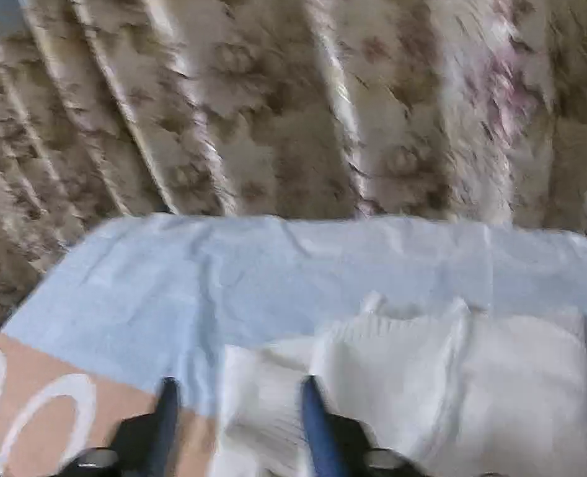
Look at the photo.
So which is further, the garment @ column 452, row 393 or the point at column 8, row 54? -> point at column 8, row 54
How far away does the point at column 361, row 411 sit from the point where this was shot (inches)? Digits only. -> 7.5
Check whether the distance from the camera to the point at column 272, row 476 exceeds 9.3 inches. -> no
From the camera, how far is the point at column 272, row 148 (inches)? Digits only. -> 24.2
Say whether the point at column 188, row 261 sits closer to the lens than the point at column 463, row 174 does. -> yes
